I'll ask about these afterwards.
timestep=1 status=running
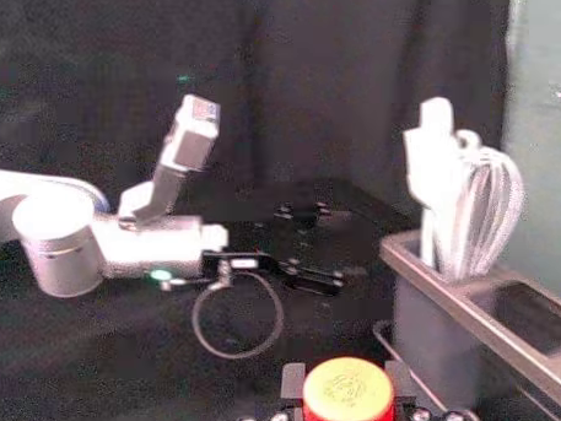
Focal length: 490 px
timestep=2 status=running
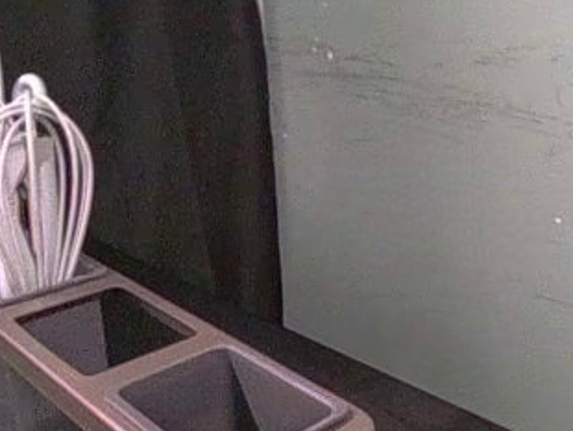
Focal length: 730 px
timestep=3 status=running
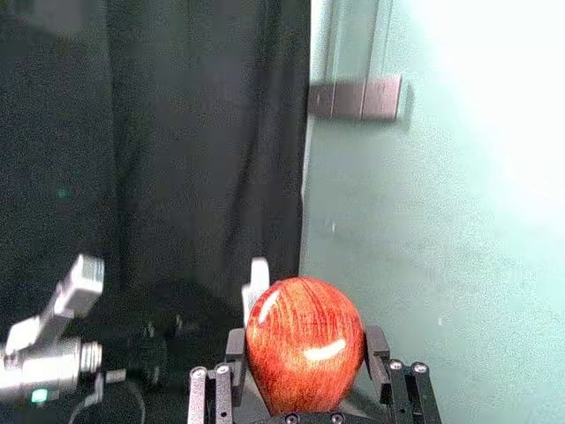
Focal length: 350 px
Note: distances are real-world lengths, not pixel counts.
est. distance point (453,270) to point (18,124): 915 mm
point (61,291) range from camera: 334 mm
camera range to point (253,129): 927 mm
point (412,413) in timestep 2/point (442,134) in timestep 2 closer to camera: Point (412,413) in timestep 2
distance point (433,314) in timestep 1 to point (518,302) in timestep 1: 55 mm
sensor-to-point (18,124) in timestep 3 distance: 639 mm
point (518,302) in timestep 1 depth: 290 mm
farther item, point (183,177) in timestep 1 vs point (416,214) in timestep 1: Point (416,214) in timestep 1
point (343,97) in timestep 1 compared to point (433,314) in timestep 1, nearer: Point (433,314) in timestep 1
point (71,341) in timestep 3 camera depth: 403 mm
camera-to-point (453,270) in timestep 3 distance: 751 mm
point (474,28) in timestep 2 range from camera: 754 mm
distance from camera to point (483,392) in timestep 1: 423 mm
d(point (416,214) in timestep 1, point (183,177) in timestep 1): 755 mm
